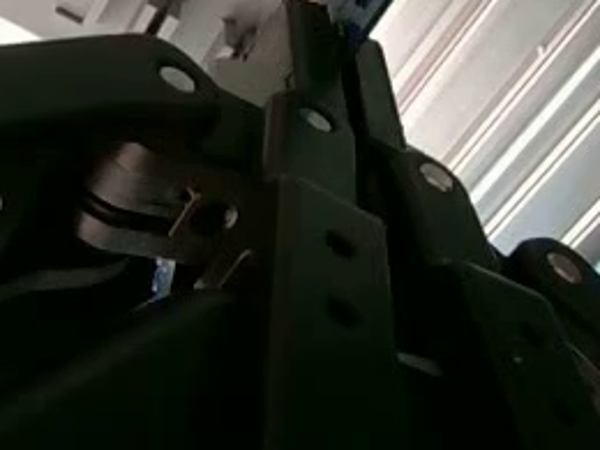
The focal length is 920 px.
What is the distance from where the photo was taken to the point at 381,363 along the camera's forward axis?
8.6 centimetres

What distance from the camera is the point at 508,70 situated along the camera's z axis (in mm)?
416

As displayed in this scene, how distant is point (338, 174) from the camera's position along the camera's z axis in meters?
0.117

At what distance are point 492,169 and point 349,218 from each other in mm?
357

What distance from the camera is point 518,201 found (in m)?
0.459

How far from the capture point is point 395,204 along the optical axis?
0.405 feet

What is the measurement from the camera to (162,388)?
0.077m

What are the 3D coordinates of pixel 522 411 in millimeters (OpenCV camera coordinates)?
(20, 17, 86)

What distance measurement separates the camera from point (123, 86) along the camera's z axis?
0.107 metres

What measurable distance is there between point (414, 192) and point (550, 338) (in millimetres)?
32

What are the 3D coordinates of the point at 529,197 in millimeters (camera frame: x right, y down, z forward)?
(113, -15, 457)

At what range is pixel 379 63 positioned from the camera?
0.500 feet

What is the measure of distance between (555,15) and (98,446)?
0.371 meters

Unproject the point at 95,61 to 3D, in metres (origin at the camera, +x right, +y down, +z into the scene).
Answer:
(-0.025, -0.020, 0.109)

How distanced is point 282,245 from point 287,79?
0.163ft

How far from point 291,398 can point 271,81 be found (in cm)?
7.1

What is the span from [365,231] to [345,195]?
0.013 meters

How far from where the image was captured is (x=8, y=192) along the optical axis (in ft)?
0.324
